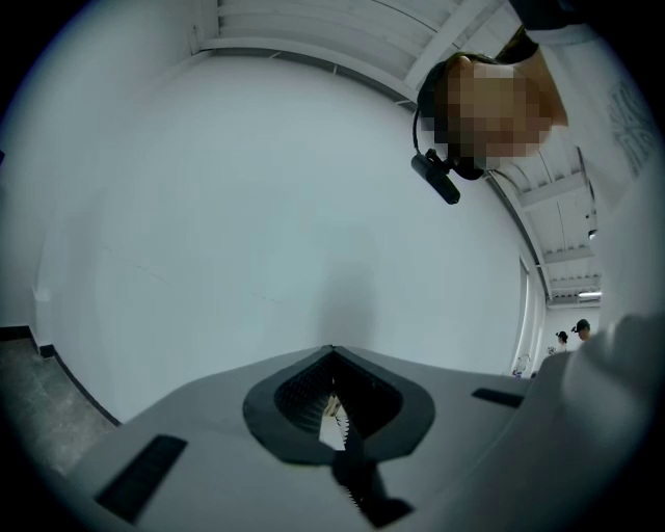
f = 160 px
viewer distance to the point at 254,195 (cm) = 49.1
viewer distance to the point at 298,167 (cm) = 55.0
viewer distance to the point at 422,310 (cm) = 63.5
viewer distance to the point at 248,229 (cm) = 47.5
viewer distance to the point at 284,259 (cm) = 49.9
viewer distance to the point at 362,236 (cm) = 59.0
